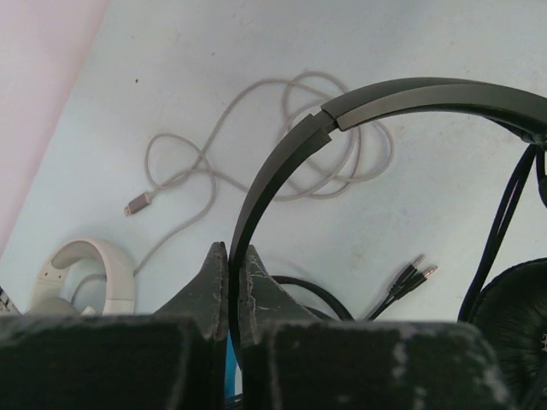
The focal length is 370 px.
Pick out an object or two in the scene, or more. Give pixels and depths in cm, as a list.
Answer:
- thin black headphones (390, 97): 10.0 cm

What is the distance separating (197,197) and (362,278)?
0.224 m

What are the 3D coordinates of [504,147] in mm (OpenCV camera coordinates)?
(203, -51, 341)

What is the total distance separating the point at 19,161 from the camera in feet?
1.907

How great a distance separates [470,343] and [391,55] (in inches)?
15.82

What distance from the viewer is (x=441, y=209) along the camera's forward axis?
0.356 m

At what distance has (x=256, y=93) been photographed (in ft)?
1.463

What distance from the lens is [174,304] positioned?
84mm

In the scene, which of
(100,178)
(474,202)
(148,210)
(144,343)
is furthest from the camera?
(100,178)

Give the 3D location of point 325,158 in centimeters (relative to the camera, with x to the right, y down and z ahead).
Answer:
(5.5, -5.0, 40.4)

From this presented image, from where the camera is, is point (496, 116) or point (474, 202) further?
point (474, 202)

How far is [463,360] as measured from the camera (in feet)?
0.112

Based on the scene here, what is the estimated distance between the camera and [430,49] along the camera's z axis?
1.221ft

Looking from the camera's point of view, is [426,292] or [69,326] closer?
[69,326]

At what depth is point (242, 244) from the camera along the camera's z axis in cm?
11.9

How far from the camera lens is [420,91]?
10.0 centimetres

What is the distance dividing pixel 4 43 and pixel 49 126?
0.481 ft

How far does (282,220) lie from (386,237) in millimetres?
112
